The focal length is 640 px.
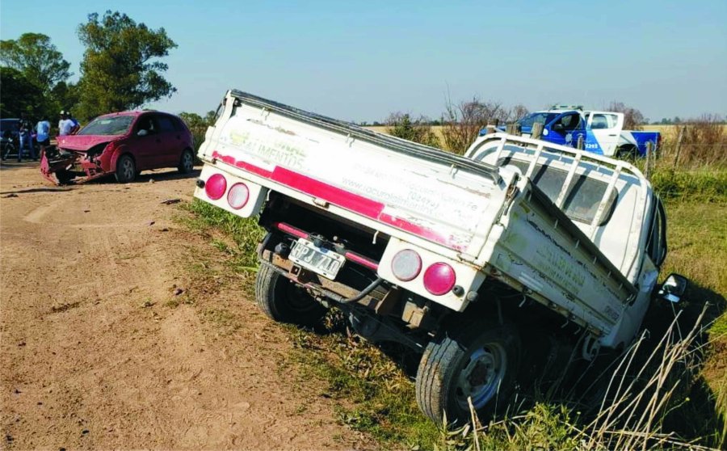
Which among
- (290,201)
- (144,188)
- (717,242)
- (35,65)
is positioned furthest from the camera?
(35,65)

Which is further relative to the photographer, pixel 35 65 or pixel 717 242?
pixel 35 65

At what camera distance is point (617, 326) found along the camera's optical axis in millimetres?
5086

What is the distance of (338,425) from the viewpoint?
4.09 meters

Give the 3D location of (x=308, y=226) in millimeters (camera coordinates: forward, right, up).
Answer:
(4949, -429, -9)

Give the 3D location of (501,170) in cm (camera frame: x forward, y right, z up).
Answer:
(342, 74, 29)

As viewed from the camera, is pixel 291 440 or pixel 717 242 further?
pixel 717 242

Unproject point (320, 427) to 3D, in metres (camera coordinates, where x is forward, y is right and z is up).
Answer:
(4.01, -0.27, -1.27)

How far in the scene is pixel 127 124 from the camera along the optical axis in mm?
14242

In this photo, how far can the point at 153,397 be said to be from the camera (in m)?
4.12

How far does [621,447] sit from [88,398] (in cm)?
343

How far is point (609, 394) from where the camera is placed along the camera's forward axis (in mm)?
5590

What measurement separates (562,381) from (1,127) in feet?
78.1

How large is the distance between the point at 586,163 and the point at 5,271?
18.5ft

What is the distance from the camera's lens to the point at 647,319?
714cm

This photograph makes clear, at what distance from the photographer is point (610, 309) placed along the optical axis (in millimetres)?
4812

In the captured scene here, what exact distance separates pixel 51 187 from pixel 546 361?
1119 cm

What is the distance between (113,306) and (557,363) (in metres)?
3.75

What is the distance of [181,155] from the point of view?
1573cm

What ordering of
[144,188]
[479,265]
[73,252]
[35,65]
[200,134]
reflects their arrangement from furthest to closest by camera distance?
[35,65] > [200,134] > [144,188] > [73,252] > [479,265]

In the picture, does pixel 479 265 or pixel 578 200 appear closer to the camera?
pixel 479 265

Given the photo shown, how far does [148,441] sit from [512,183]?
2.50m

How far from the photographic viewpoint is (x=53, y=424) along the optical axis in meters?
3.71
